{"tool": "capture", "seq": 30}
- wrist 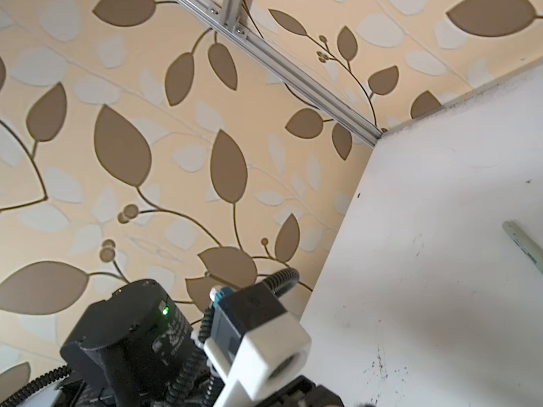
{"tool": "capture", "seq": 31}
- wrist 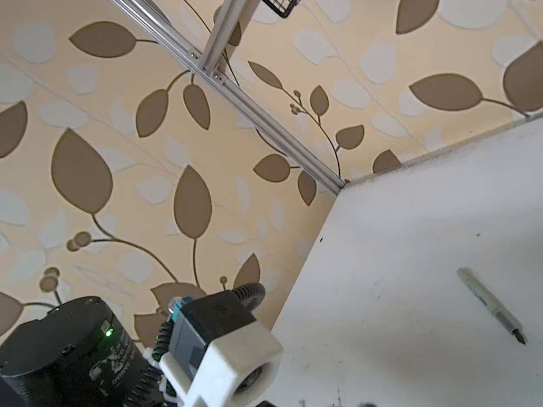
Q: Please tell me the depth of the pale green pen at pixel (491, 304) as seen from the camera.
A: 330 mm
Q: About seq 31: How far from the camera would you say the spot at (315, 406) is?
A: 490 mm
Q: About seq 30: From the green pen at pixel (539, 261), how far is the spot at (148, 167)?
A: 709 mm
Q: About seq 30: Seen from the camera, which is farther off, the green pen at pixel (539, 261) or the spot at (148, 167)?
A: the spot at (148, 167)
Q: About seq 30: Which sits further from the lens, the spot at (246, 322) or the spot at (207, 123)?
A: the spot at (207, 123)
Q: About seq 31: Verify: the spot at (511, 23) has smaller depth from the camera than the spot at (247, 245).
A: yes
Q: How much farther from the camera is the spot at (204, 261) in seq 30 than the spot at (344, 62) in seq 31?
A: 185 mm
